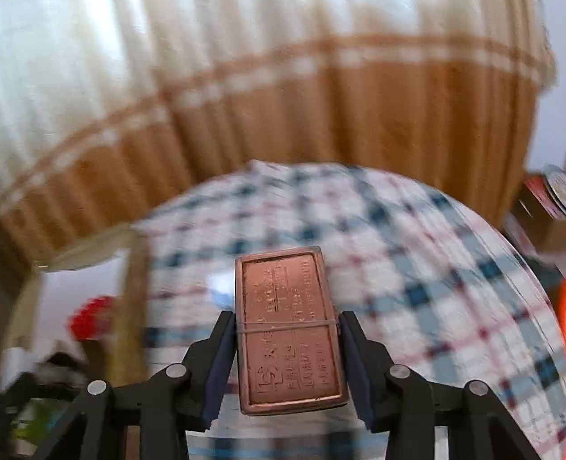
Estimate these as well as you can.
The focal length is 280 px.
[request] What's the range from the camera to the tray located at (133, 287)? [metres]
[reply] 0.249 metres
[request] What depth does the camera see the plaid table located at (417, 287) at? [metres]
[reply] 0.212 metres
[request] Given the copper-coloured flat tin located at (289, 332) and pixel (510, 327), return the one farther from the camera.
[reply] pixel (510, 327)
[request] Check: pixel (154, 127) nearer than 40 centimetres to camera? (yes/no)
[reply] no
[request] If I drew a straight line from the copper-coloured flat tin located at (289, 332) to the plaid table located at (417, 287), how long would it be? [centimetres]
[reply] 15.5 centimetres
